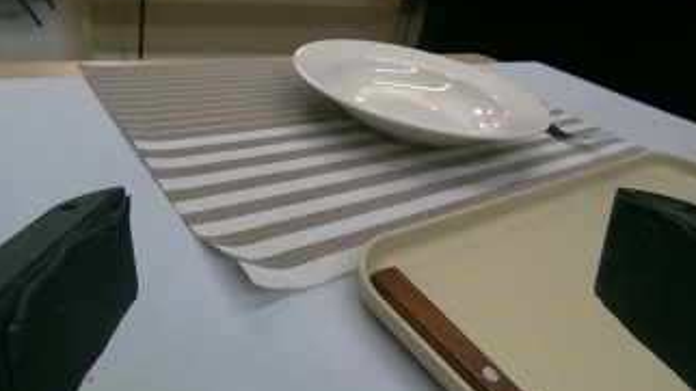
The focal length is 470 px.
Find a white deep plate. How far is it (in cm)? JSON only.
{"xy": [422, 96], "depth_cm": 44.6}
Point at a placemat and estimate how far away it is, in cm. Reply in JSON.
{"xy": [288, 182], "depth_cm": 28.3}
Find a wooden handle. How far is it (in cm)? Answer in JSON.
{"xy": [431, 325], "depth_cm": 18.3}
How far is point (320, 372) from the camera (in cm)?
17.2
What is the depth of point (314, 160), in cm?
31.2
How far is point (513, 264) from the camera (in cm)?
24.7
